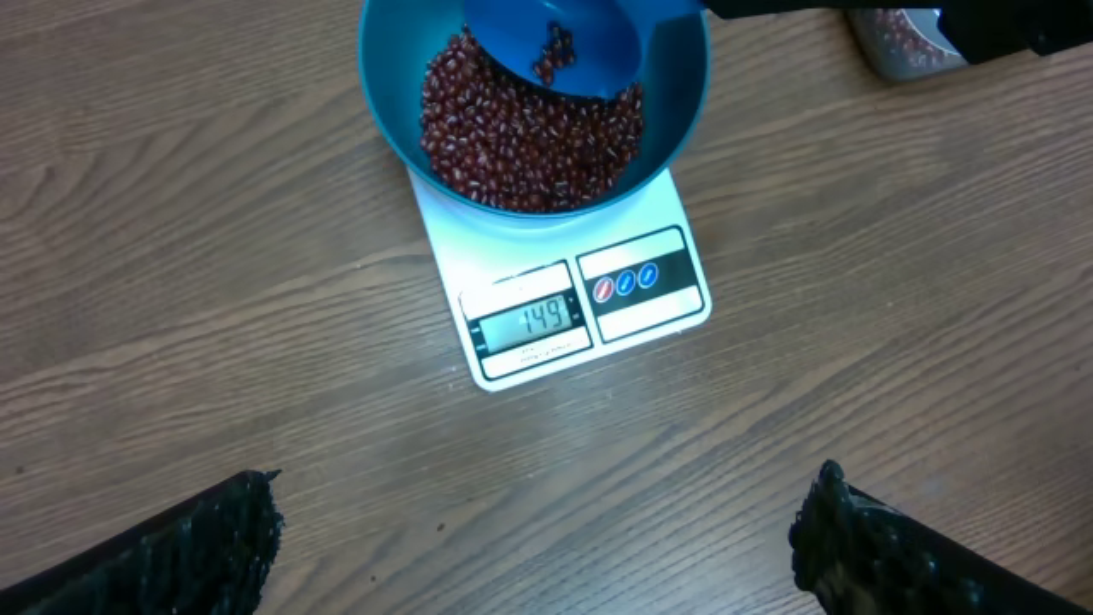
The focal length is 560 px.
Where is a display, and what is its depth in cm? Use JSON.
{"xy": [537, 318], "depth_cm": 33.4}
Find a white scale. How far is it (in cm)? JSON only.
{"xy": [574, 287], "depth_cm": 33.6}
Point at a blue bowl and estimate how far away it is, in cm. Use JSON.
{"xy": [407, 26], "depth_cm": 29.1}
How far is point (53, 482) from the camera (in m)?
0.323
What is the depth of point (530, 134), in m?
0.305
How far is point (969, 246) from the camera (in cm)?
37.5
